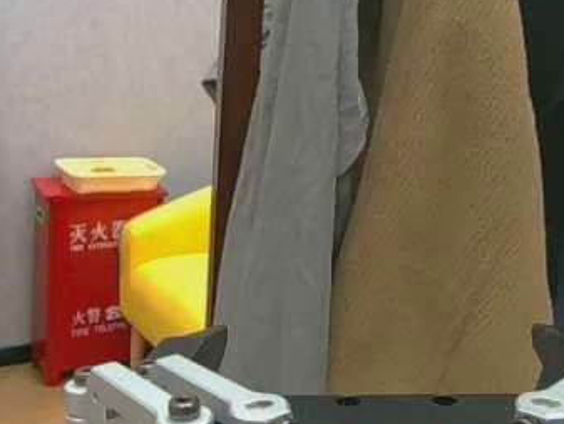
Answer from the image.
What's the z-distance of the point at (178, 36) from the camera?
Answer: Looks like 2.244 meters.
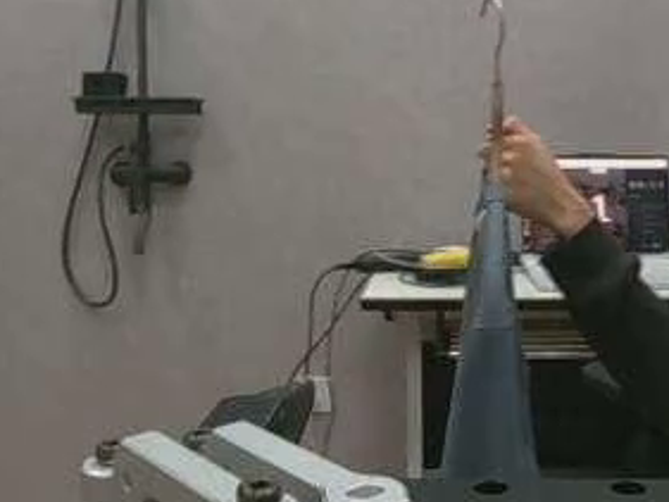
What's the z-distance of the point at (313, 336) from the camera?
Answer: Looks like 2.359 meters.
